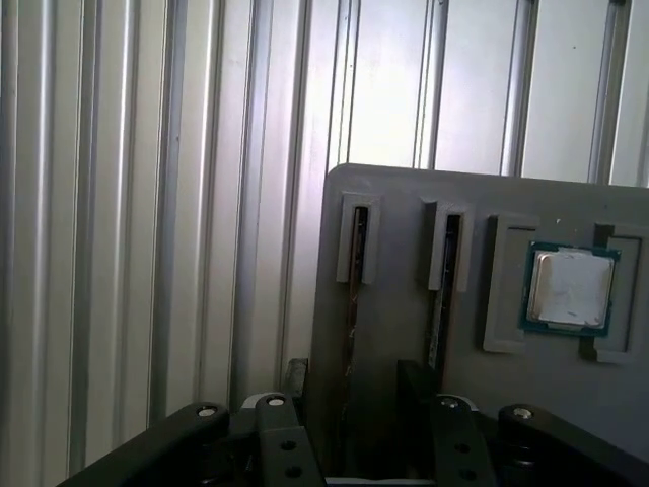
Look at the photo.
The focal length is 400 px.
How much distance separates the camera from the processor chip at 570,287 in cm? Around 16.1cm.
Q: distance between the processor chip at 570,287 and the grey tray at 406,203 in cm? Around 7.4cm.
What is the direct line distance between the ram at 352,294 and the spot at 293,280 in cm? Around 2.9cm.
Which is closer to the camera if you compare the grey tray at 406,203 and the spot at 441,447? The spot at 441,447.
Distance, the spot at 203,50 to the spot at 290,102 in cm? Around 4.7cm.
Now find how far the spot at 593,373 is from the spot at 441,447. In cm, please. Around 13.1cm.
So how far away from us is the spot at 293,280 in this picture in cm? Around 18.4cm.
